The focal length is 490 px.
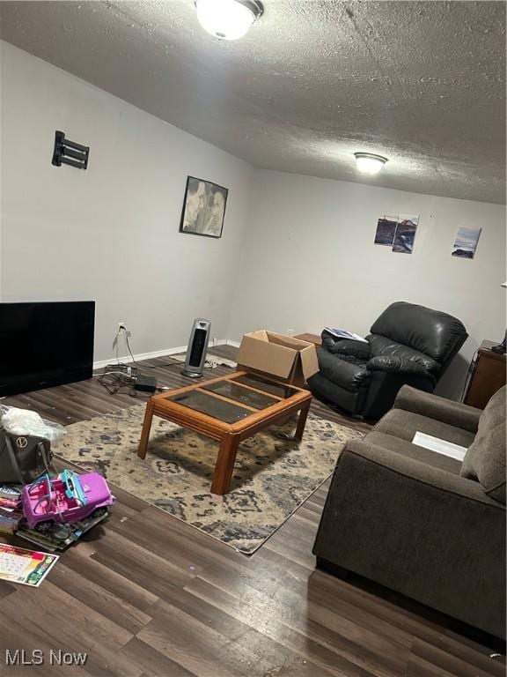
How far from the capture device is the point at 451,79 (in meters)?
2.22

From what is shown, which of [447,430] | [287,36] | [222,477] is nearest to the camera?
[287,36]

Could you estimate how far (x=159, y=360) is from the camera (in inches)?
201

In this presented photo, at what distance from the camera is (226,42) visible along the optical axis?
7.69 ft

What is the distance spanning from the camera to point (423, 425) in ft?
10.2

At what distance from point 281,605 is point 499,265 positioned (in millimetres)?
4241

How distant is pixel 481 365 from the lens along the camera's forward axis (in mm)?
4070

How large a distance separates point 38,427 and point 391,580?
71.7 inches

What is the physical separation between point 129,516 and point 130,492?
204 millimetres

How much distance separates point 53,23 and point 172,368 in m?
3.04

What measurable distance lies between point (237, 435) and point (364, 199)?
12.5 ft

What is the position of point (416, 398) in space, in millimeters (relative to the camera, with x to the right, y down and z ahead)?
(1135, 413, 3410)

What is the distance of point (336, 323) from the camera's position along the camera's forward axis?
579 centimetres

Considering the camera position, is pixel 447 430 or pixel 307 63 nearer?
pixel 307 63

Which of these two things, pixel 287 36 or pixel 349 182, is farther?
pixel 349 182

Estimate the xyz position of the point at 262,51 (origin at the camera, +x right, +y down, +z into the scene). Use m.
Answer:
(0.04, -1.38, 2.36)

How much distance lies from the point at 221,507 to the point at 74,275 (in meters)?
2.30

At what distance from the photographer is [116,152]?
3980 mm

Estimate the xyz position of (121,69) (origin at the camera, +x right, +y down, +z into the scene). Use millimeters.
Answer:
(-832, -1688, 3078)

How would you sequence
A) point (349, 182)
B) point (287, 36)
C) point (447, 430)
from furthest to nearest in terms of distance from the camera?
point (349, 182), point (447, 430), point (287, 36)

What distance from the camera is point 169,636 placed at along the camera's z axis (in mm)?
1719

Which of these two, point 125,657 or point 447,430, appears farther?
point 447,430

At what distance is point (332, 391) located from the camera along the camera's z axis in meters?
4.53
